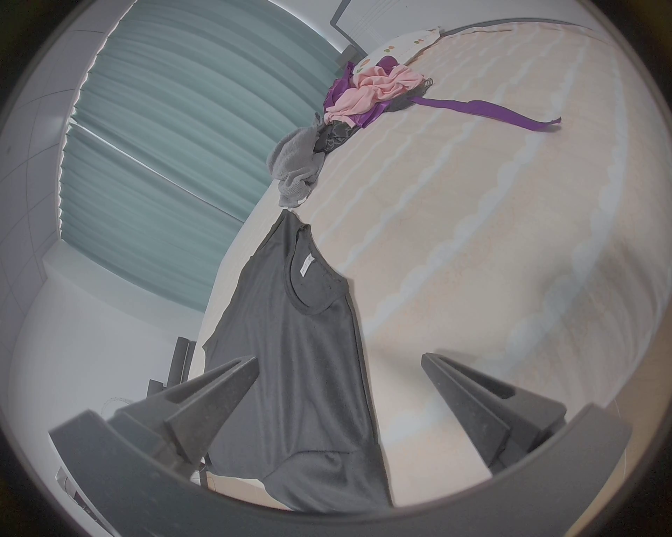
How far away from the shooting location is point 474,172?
0.12 m

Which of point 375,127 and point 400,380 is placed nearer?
point 400,380

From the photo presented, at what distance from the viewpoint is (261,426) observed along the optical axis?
177 mm

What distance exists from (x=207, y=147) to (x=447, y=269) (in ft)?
6.04

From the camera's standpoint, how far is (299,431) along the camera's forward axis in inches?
5.36

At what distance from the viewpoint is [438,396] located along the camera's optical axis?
0.09 metres

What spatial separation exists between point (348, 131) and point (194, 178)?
63.99 inches

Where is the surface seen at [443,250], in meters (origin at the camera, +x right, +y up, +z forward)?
(0.080, 0.014, 0.122)

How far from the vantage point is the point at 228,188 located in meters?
1.42

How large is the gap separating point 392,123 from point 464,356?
363 millimetres

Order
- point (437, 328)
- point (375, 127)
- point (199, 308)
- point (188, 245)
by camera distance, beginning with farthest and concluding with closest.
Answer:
point (199, 308) → point (188, 245) → point (375, 127) → point (437, 328)

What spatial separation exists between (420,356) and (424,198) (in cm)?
13.7

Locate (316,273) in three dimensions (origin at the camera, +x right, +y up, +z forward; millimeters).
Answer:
(-24, -7, 228)

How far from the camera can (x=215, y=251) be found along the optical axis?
1.79m

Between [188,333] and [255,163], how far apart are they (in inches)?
91.40

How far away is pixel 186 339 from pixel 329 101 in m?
2.73

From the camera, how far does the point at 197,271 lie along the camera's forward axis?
189.6 centimetres

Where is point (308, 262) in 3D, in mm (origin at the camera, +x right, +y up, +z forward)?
(-38, 8, 252)

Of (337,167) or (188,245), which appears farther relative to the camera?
(188,245)

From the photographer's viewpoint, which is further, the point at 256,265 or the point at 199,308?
the point at 199,308

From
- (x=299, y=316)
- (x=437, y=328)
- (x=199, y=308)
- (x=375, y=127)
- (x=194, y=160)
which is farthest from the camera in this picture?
(x=199, y=308)

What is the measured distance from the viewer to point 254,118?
1110 millimetres

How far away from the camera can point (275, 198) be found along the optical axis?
0.69m
